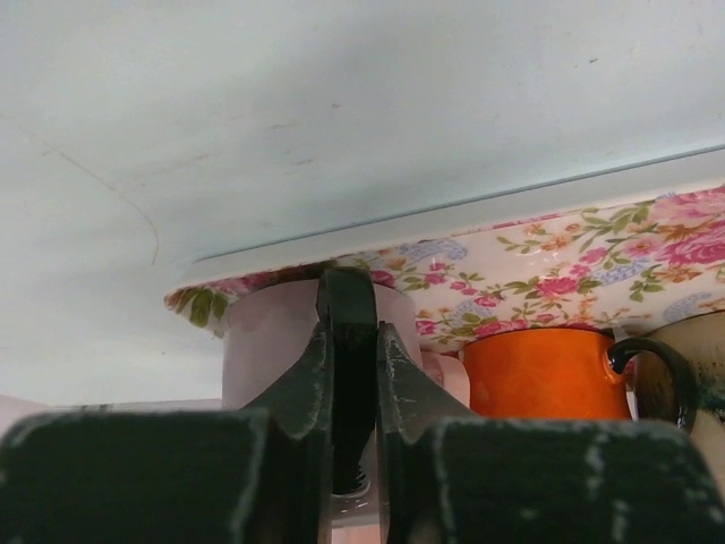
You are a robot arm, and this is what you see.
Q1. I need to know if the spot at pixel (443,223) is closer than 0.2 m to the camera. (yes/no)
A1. Yes

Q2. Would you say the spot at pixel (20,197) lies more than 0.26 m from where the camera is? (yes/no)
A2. No

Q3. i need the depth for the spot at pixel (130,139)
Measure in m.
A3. 0.124

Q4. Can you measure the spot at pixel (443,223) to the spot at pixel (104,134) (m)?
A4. 0.101

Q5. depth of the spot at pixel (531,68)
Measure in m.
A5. 0.099

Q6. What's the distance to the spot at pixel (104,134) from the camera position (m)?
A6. 0.122

